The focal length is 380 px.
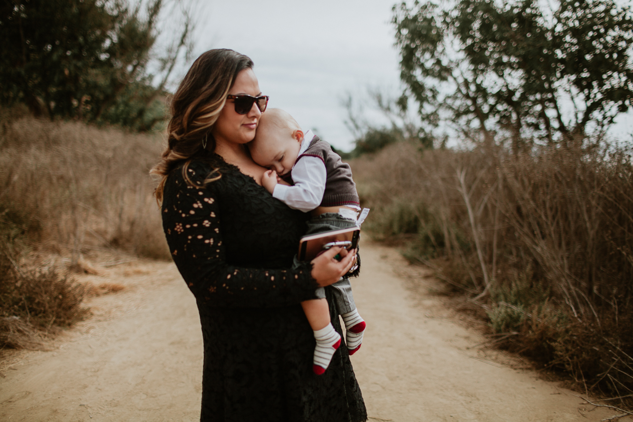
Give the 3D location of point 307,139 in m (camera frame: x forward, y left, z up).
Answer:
(1.81, 0.04, 0.35)

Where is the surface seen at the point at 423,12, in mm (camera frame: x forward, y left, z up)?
(7258, -2060, 3819)

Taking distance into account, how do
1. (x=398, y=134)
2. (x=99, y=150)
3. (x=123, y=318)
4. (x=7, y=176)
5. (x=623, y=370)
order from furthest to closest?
(x=398, y=134), (x=99, y=150), (x=7, y=176), (x=123, y=318), (x=623, y=370)

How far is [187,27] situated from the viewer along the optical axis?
14.7m

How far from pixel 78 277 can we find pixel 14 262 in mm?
1216

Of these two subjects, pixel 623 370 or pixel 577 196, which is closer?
pixel 623 370

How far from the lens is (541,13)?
5434mm

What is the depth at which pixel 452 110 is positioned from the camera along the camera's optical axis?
24.3 ft

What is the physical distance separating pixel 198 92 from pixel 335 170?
27.0 inches

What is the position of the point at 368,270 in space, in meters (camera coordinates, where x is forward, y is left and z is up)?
(6.44, -0.88, -1.02)

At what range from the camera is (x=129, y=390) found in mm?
3004

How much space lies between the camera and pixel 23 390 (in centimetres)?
287

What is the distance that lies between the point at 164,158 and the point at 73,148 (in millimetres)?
7137

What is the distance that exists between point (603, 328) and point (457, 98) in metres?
5.27

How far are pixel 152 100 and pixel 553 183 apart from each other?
50.9 ft

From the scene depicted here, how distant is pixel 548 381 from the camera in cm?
300

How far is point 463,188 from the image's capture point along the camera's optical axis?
477 cm

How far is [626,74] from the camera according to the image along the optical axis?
4.52 metres

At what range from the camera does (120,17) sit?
12898mm

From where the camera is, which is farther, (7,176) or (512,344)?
(7,176)

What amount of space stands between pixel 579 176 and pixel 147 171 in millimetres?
7513

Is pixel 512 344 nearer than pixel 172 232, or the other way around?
pixel 172 232

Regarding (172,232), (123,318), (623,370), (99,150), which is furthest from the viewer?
(99,150)
